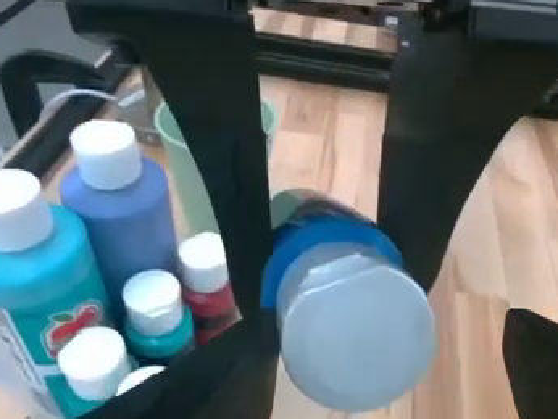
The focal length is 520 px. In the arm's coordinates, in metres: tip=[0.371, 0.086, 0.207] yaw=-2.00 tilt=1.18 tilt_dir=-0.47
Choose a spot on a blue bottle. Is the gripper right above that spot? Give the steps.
Blue bottle: at (24, 261)
Where the gripper would land: (401, 331)
Error right in the picture ≈ -0.137 m
Error up in the picture ≈ 0.080 m
Picture right, in the arm's axes = (cos(yaw), sin(yaw)) = (cos(-2.00), sin(-2.00)) = (-0.416, -0.909)
Picture up, in the arm's axes = (-sin(yaw), cos(yaw)) = (0.909, -0.416)
Move = error right × picture right + error up × picture up = -0.137 × (-0.416, -0.909) + 0.080 × (0.909, -0.416) = (0.130, 0.091) m
Target = tip + move = (0.371, 0.086) + (0.130, 0.091) = (0.501, 0.177) m
Distance to move = √(0.130² + 0.091²) = 0.159 m
Lined up (within 0.02 m)? 0.159 ≥ 0.02, so no
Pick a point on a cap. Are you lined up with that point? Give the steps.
Cap: at (4, 203)
Where the gripper would land: (401, 331)
Error right in the picture ≈ -0.141 m
Error up in the picture ≈ 0.089 m
Picture right, in the arm's axes = (cos(yaw), sin(yaw)) = (cos(-2.00), sin(-2.00)) = (-0.416, -0.909)
Picture up, in the arm's axes = (-sin(yaw), cos(yaw)) = (0.909, -0.416)
Move = error right × picture right + error up × picture up = -0.141 × (-0.416, -0.909) + 0.089 × (0.909, -0.416) = (0.140, 0.091) m
Target = tip + move = (0.371, 0.086) + (0.140, 0.091) = (0.511, 0.177) m
Distance to move = √(0.140² + 0.091²) = 0.167 m
Lined up (within 0.02 m)? 0.167 ≥ 0.02, so no
